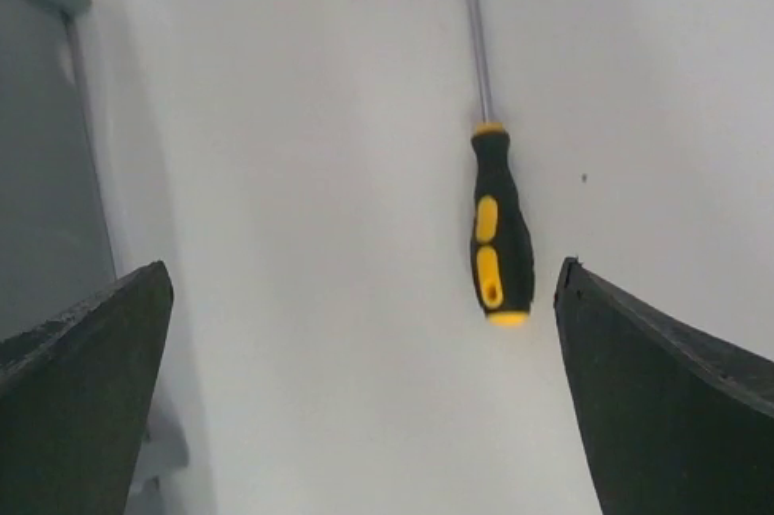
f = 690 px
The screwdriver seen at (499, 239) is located 7.6 inches from the end effector's fingertips.
